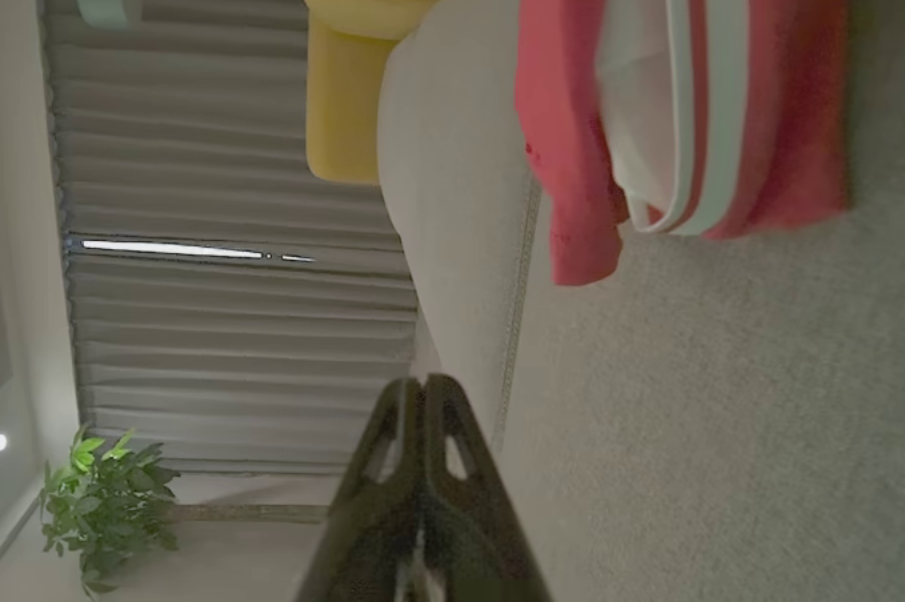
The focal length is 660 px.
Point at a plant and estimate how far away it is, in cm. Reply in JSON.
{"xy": [108, 506], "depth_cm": 326.6}
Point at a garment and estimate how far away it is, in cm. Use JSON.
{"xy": [693, 27], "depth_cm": 13.8}
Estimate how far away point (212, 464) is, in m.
4.260
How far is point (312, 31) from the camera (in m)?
2.604
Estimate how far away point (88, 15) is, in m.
2.809
